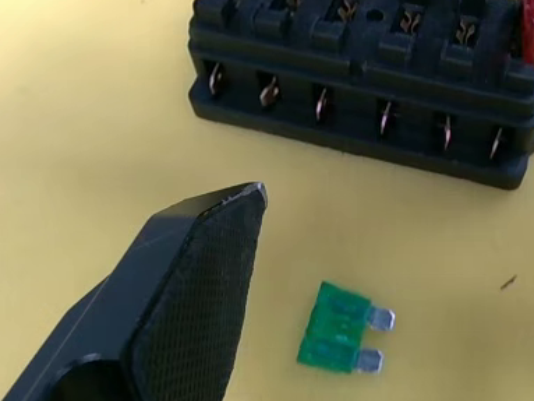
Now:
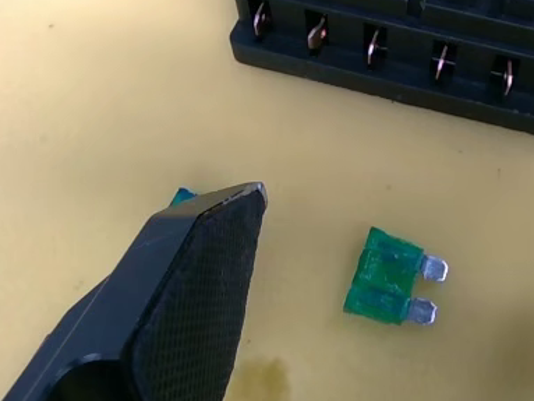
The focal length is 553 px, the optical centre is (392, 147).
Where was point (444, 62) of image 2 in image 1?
[388, 116]
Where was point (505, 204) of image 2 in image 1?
[449, 252]
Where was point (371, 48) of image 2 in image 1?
[319, 105]
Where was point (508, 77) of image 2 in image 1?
[446, 131]
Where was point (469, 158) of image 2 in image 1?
[416, 207]
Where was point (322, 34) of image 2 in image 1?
[275, 92]
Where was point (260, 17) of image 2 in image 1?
[215, 77]
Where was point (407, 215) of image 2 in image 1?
[358, 266]
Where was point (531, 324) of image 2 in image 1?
[472, 368]
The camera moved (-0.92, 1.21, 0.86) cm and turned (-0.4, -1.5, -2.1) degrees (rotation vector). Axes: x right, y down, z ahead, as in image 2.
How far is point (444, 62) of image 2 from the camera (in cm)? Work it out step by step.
Same point in image 1: (388, 116)
Lens distortion: small
Corrected for the turn = (388, 116) rotated by (0.4, 1.5, 2.1) degrees = (404, 112)
Shift in y = 112 − 62 = 50 px
Pixels from centre = 112 − 147 = -35 px
Depth = (focal length × move down − pixels from centre × move ahead) ÷ shift = (553 × 1.21 − (-35) × 0.86) ÷ 50 = (669.13 − (-30.1)) ÷ 50 = 699.23 ÷ 50 = 14.0 cm
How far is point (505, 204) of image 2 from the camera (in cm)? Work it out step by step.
Same point in image 1: (449, 252)
Lens distortion: small
Corrected for the turn = (449, 252) rotated by (0.4, 1.5, 2.1) degrees = (460, 251)
Shift in y = 251 − 204 = 47 px
Pixels from centre = 251 − 147 = 104 px
Depth = (focal length × move down − pixels from centre × move ahead) ÷ shift = (553 × 1.21 − 104 × 0.86) ÷ 47 = (669.13 − 89.44) ÷ 47 = 579.69 ÷ 47 = 12.3 cm
